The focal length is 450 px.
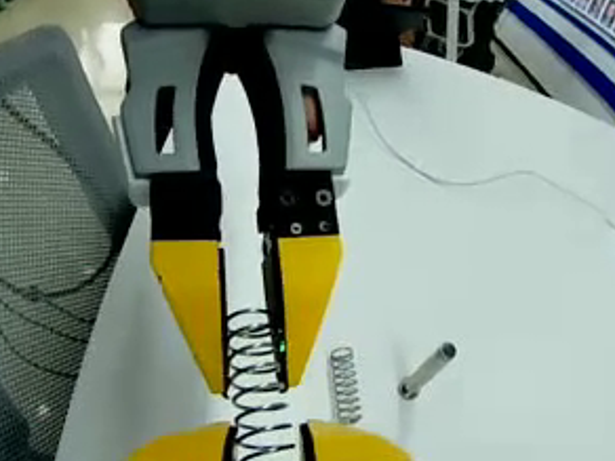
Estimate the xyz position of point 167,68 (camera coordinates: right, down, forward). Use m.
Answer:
(-0.048, -0.056, 0.142)

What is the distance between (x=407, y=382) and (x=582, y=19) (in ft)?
11.92

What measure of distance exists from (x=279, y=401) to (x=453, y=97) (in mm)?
580

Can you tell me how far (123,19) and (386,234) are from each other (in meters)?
2.72

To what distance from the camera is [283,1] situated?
13.8 centimetres

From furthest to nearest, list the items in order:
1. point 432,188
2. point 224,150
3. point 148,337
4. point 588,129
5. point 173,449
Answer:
point 588,129 → point 432,188 → point 224,150 → point 148,337 → point 173,449

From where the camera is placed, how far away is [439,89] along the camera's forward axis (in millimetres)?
679

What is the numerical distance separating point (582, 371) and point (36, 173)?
0.48 m

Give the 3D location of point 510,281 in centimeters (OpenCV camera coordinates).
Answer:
(19.8, 5.0, 40.0)

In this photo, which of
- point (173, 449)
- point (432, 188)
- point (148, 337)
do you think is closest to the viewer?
point (173, 449)

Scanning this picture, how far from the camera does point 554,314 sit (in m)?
0.38

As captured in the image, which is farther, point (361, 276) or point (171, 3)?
point (361, 276)

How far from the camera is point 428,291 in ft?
1.20

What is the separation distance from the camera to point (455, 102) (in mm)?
666

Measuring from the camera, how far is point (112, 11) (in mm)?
2497

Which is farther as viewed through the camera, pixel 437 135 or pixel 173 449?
pixel 437 135

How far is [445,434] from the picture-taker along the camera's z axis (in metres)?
0.27

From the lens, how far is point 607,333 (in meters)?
0.38

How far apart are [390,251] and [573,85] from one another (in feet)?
11.05

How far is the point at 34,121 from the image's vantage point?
0.26m

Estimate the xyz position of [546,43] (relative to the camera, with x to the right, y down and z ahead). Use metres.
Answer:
(2.102, -1.583, 3.198)

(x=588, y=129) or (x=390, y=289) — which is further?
(x=588, y=129)

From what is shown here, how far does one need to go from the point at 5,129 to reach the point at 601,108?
3327 mm
